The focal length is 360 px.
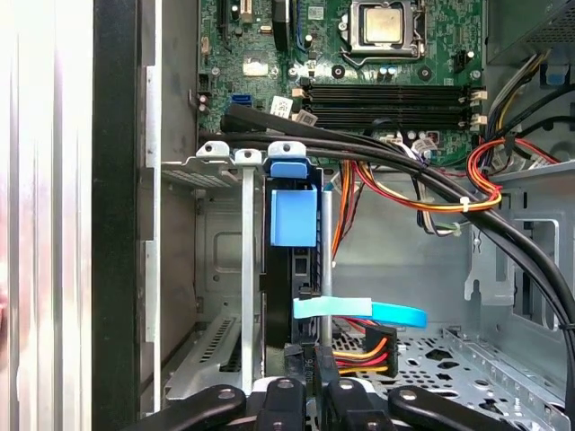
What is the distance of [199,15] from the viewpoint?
1.003 feet

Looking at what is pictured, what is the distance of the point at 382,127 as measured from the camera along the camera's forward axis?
0.30 meters

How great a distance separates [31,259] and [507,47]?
452 millimetres

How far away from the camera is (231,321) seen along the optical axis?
298 mm

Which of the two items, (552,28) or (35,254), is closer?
(552,28)

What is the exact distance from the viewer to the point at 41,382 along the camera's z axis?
322 mm

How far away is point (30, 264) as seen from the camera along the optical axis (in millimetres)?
322

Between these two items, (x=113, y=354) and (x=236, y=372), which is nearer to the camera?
(x=113, y=354)

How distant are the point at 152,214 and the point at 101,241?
23 mm

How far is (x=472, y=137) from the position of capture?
304mm

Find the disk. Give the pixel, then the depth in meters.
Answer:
(280, 279), 0.169 meters

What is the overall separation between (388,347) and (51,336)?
30.8cm

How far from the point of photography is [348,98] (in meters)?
0.30

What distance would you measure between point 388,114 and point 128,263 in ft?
0.78

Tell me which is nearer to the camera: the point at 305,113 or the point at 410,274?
the point at 305,113

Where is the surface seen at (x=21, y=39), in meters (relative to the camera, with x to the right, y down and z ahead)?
(-0.243, -0.164, 0.321)

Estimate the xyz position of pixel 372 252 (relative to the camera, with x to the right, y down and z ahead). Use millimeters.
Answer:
(76, 30, 321)

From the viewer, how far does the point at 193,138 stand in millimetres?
294
